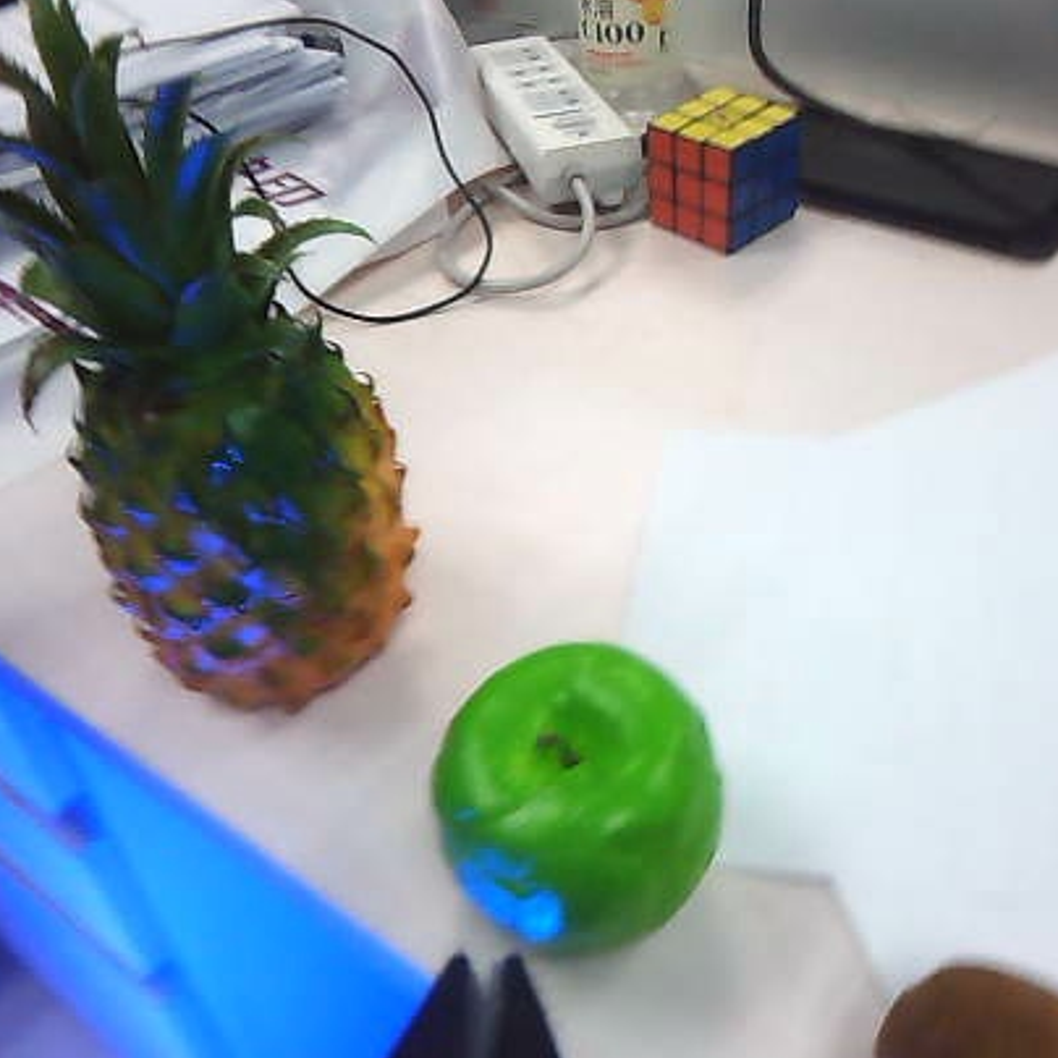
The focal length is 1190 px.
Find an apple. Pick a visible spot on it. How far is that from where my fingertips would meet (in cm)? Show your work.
Where the fingertips would meet: pixel (482, 973), depth ≈ 9.6 cm
Apple: pixel (574, 773), depth ≈ 30.1 cm
Ahead = object depth - fingertip depth = 30.1 - 9.6 = 20.5 cm
Right of the fingertips ≈ 0.4 cm
Down from the fingertips ≈ 3.0 cm
Total distance = √(ahead² + right² + down²) = √(20.5² + 0.4² + 3.0²) = 20.7 cm
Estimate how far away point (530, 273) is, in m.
0.622
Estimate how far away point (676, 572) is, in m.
0.447
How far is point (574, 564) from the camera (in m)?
0.453
